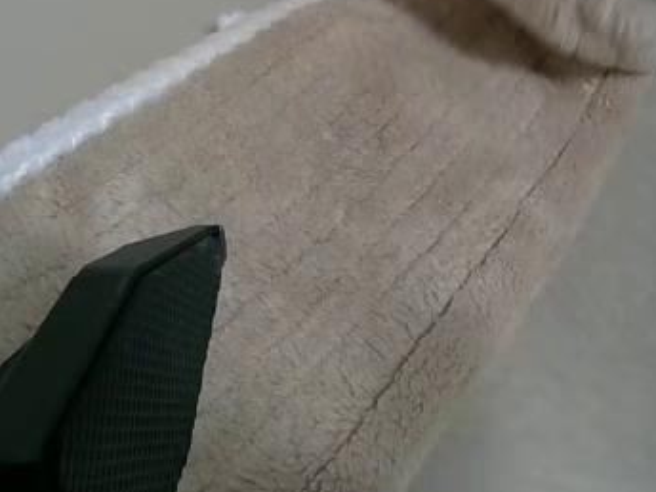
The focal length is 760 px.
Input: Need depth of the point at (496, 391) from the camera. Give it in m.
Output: 0.163 m
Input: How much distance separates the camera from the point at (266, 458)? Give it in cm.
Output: 13.9 cm
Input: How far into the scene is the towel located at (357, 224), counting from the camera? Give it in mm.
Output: 177 mm
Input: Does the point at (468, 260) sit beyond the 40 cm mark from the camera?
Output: no
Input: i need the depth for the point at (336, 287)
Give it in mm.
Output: 165 mm
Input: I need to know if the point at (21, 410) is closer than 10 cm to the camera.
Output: yes
